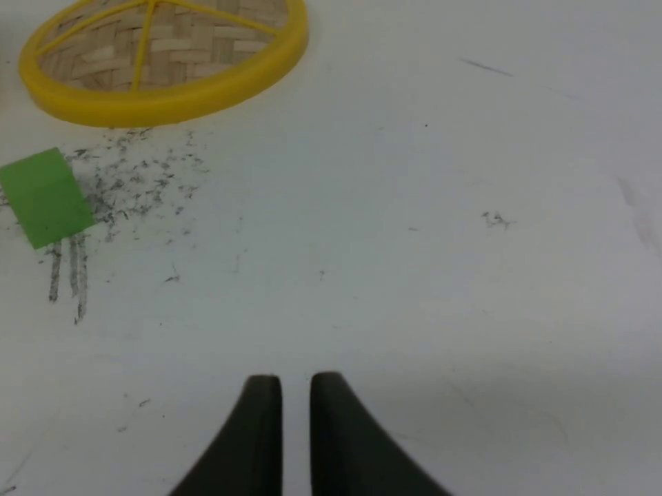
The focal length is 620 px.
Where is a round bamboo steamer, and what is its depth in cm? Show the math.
Location: (135, 63)
Opposite edges: (19, 63), (295, 63)
Apparent span = 295 - 19 = 276 px
Physical span ≈ 20.7 cm
Depth = focal length · physical span / apparent span = 620 · 20.7 / 276 = 46.5 cm
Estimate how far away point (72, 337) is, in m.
0.290
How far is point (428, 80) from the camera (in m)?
0.416
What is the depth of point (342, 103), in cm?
40.8
